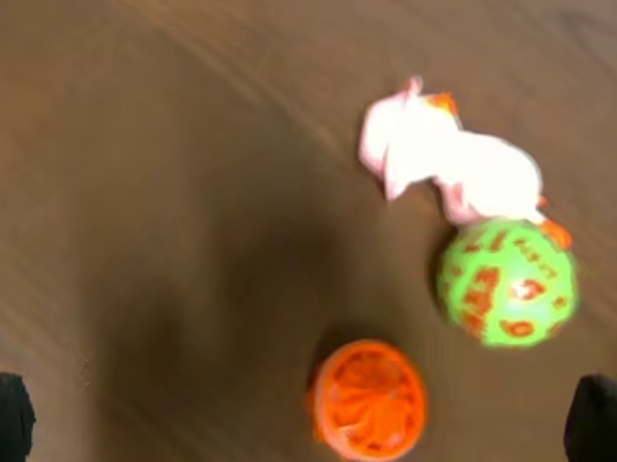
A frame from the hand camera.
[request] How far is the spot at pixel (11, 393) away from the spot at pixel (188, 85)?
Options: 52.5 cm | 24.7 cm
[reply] 24.7 cm
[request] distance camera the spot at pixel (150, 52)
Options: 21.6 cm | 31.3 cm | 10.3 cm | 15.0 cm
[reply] 31.3 cm
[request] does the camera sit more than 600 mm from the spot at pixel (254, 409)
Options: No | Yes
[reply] No
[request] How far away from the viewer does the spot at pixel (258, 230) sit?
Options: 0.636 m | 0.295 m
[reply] 0.295 m
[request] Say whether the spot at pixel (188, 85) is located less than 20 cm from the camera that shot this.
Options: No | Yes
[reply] No
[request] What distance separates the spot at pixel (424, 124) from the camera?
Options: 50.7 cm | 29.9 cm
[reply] 29.9 cm
